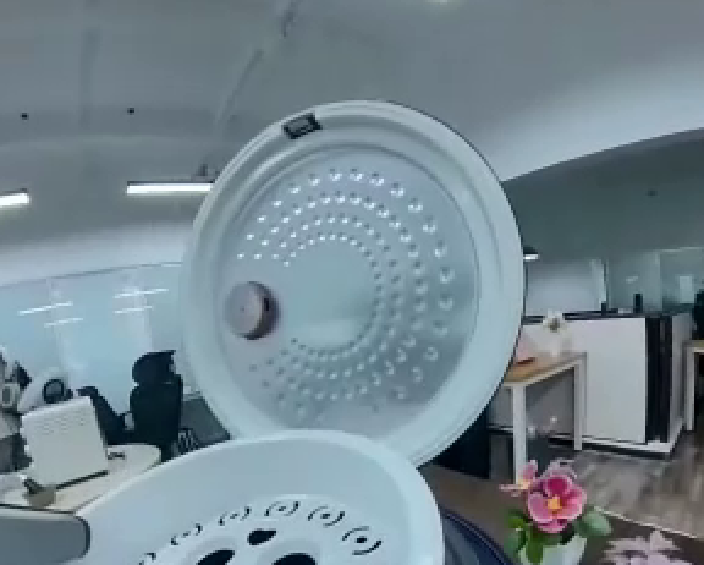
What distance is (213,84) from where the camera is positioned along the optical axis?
370.8 cm

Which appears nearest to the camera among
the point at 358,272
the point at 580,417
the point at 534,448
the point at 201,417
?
the point at 358,272

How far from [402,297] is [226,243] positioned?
156 millimetres

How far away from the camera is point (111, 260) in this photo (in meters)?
4.599

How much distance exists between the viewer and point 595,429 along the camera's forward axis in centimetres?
215.5

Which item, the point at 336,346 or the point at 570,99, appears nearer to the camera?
the point at 336,346

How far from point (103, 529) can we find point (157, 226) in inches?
217.58

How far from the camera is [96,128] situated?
380.3 centimetres

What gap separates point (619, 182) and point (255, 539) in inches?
250.55

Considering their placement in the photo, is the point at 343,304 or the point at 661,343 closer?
the point at 343,304

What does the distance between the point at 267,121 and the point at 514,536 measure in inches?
188.85

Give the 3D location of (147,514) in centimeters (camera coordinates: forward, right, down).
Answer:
(15.6, -11.2, 11.2)

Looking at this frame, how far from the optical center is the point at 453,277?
0.227 meters

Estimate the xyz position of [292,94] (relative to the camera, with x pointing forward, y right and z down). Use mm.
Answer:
(4043, -643, -2020)

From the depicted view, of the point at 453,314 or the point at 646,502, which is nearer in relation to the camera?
the point at 453,314

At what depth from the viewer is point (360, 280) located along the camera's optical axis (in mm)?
256

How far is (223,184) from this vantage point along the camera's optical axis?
0.992 ft

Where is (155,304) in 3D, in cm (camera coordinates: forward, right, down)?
(480.3, -261.7, 17.7)

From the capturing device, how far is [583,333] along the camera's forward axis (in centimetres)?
229.9

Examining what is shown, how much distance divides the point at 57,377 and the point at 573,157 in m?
5.706

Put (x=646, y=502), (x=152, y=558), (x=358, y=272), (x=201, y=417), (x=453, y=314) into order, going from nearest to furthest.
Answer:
(x=152, y=558) → (x=453, y=314) → (x=358, y=272) → (x=646, y=502) → (x=201, y=417)

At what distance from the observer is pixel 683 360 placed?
2117mm

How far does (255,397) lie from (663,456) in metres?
2.718
